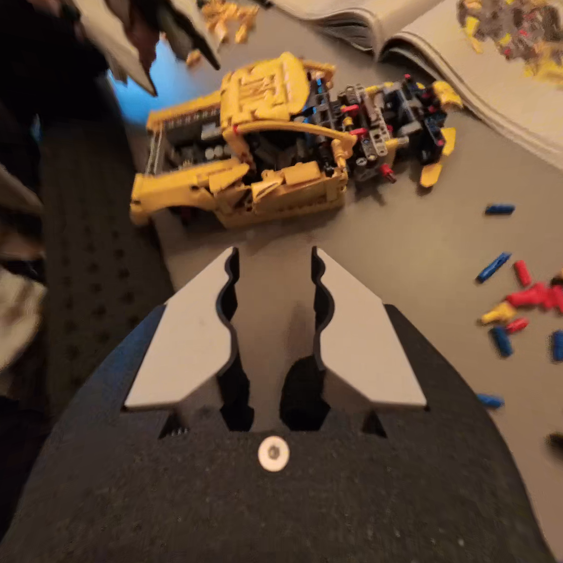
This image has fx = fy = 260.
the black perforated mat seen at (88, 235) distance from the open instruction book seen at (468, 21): 0.376 metres
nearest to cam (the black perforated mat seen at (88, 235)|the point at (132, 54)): the point at (132, 54)
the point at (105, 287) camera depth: 0.198 metres
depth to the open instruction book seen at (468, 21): 0.216 metres
